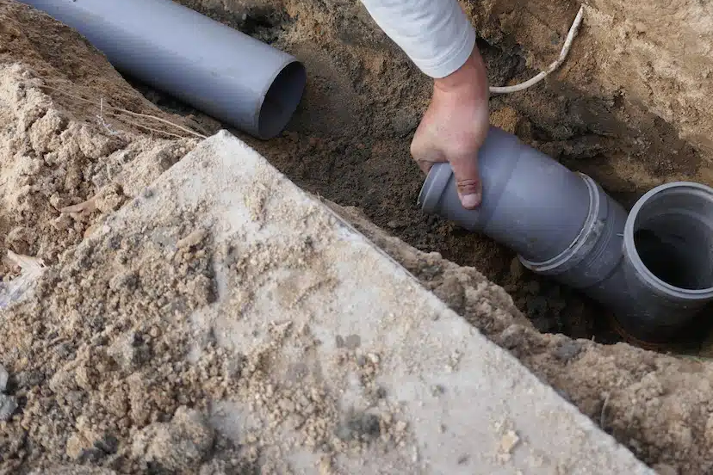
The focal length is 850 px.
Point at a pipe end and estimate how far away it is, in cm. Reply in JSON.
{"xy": [688, 241], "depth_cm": 90.1}
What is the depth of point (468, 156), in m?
0.779
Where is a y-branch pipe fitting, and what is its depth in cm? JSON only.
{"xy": [604, 237], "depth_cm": 83.4}
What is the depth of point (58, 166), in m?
0.636
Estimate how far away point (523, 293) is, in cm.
94.2
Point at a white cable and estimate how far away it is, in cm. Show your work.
Pixel: (553, 64)
Edge pixels: (491, 94), (584, 14)
Size in the image = sqrt((584 - 491)**2 + (94 - 14)**2) = 123 px
True size ~ 12.8 cm
Depth = focal length * true size / size in the image = 850 * 12.8 / 123 = 88.5 cm
